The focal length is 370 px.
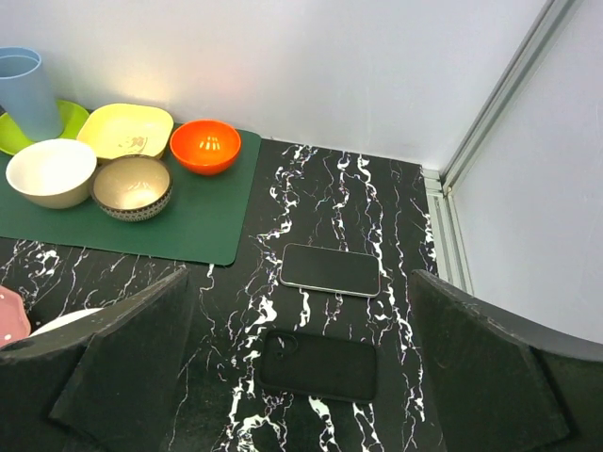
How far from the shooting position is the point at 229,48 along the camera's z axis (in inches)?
23.06

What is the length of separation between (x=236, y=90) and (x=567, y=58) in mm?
492

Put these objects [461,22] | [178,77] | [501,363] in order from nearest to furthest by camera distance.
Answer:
1. [501,363]
2. [461,22]
3. [178,77]

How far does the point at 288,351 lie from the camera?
18.81 inches

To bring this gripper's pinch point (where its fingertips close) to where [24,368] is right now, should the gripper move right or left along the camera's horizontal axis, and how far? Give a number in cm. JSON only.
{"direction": "left", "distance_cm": 4.4}

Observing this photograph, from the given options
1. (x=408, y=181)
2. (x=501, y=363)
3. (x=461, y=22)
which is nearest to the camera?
(x=501, y=363)

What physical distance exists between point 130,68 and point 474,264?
0.67 m

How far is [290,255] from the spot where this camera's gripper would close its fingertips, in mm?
417

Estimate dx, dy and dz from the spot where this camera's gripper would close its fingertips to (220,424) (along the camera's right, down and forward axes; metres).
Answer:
(-0.096, 0.203, 0.270)

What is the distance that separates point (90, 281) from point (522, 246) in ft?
1.96

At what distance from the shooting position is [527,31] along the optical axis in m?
0.53

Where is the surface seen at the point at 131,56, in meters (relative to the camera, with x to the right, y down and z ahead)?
(-0.290, -0.289, 0.609)

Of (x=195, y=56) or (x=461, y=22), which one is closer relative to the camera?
(x=461, y=22)

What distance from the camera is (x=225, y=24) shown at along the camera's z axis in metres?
0.56

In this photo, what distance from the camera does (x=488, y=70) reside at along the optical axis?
22.84 inches

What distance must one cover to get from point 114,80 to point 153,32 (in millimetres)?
131

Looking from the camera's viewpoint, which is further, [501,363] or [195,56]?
[195,56]

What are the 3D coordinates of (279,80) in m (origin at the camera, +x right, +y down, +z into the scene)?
(-0.044, -0.253, 0.623)

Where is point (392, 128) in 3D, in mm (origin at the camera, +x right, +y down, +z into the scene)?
(161, -188, 682)

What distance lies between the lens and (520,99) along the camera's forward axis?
55.8 centimetres

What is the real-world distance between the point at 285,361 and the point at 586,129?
1.500ft

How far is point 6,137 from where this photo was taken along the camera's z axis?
0.62 m

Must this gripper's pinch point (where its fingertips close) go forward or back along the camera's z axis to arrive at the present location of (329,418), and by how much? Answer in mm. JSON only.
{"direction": "forward", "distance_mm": 288}

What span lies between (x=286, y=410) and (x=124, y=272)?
288mm

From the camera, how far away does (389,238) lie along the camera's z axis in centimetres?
61.2

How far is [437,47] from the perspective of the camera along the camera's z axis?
558 millimetres

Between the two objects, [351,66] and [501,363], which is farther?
[351,66]
